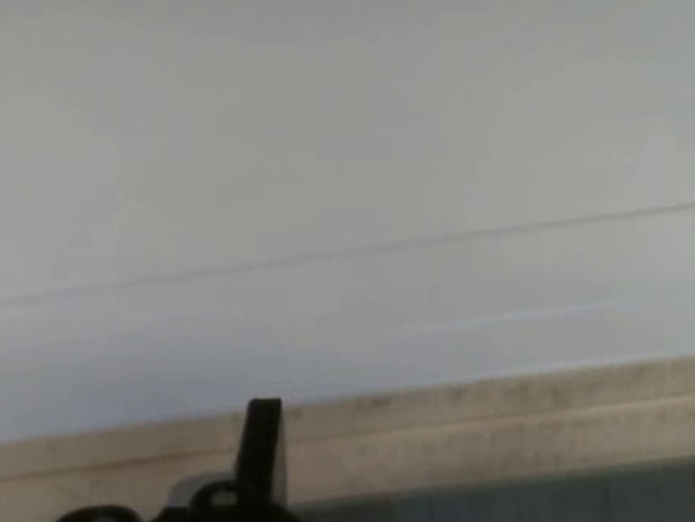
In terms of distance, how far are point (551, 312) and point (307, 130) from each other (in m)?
0.121

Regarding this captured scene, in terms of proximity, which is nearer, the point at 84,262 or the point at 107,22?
the point at 84,262

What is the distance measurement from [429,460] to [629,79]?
16.3 cm

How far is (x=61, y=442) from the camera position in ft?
0.857

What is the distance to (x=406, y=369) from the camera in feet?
0.875

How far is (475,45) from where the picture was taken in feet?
1.226

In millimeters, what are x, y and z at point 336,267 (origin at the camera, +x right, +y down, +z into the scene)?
(-3, 2, 298)

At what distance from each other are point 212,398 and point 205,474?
24mm

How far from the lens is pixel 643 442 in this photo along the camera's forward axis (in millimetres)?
281

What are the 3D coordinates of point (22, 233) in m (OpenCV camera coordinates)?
(-0.112, -0.010, 0.322)

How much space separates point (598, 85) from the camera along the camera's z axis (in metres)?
0.348

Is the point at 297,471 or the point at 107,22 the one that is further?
the point at 107,22

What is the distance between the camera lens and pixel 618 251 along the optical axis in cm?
29.1

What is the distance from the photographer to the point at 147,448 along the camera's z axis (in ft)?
0.870

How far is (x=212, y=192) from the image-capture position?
1.076 ft

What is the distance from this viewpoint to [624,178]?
313mm

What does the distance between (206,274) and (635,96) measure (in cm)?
16.6

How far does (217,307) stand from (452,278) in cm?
7.4

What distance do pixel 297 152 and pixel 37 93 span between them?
119mm

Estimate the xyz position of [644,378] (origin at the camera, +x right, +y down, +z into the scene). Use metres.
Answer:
(0.082, 0.033, 0.265)

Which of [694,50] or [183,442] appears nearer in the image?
[183,442]
